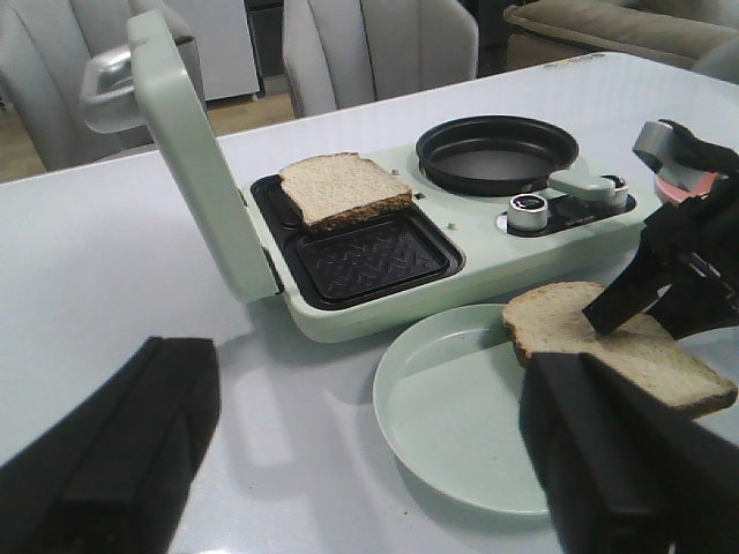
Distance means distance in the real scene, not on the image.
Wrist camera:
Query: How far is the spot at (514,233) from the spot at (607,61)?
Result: They're about 73.0cm apart.
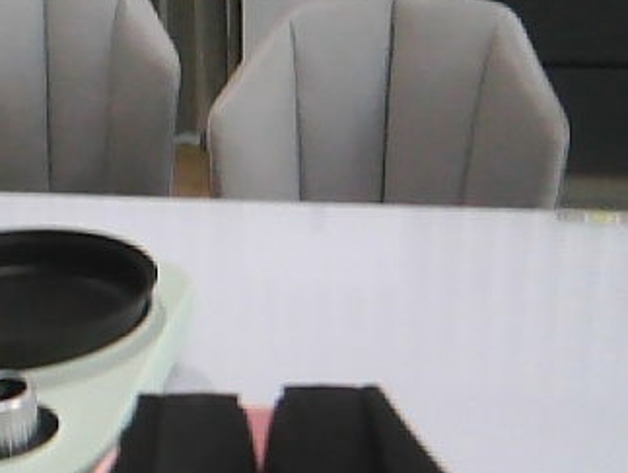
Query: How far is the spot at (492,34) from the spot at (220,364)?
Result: They're about 84.0cm apart.
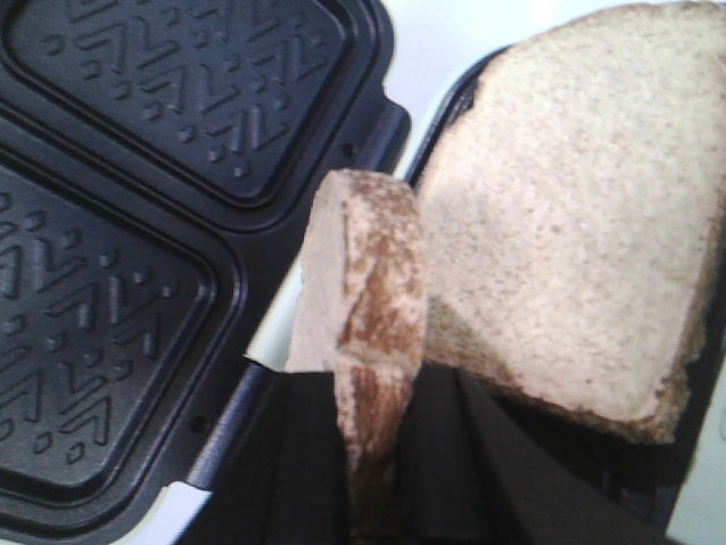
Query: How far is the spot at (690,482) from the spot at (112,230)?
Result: They're about 18.9cm apart.
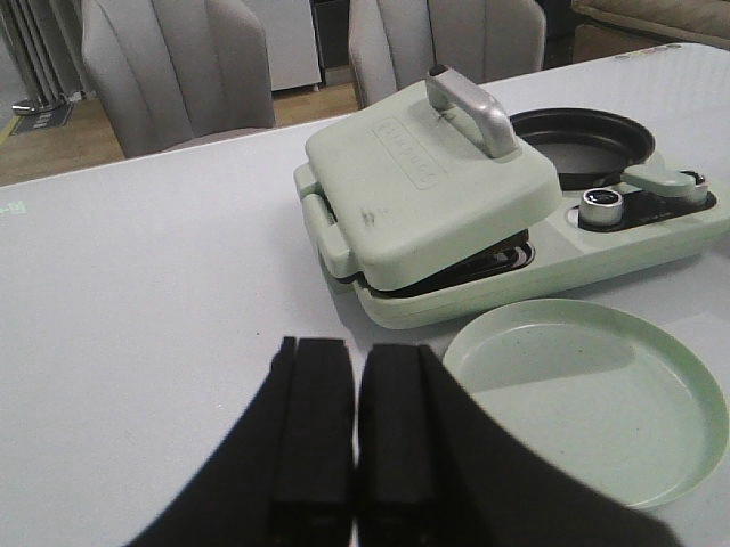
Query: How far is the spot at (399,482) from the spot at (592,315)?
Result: They're about 41.1cm apart.
